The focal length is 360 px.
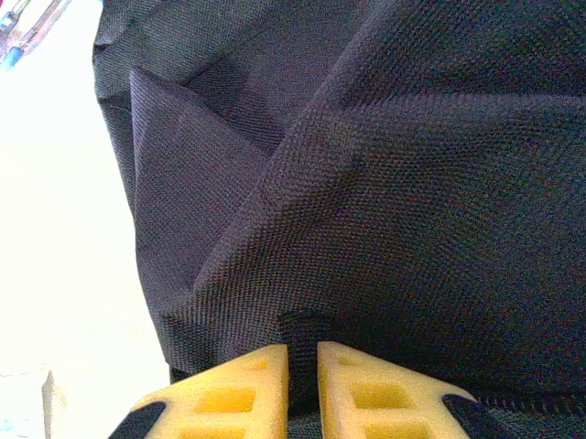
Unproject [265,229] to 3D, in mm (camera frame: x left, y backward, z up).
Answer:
(7, -84, -2)

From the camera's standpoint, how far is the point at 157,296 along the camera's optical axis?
0.352 feet

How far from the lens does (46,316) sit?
0.940ft

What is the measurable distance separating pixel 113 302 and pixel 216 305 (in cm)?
19.9

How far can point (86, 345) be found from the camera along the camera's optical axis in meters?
0.26

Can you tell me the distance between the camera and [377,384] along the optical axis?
71 mm

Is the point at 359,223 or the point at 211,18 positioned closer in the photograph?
the point at 359,223

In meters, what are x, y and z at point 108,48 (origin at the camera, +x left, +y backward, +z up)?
(0.090, -0.170, 0.083)

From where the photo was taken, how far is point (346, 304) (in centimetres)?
9.4

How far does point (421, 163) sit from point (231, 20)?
118 millimetres

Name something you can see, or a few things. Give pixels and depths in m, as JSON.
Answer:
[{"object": "zipper run", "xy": [526, 401], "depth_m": 0.085}]

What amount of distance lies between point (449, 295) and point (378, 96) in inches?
1.99

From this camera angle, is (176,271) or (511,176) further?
(176,271)

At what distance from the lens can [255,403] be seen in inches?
2.50

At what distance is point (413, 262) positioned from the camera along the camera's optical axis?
8.7 cm

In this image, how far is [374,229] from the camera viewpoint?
8.4 cm

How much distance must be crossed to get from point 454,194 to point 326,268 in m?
0.04

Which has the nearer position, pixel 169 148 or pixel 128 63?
pixel 169 148
